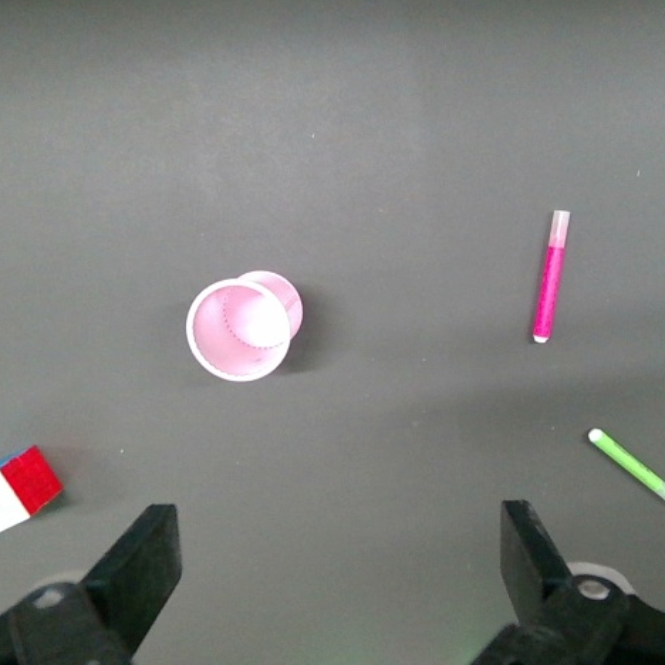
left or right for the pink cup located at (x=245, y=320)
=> Left.
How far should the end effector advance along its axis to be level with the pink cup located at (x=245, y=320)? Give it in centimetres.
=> 40.2 centimetres.
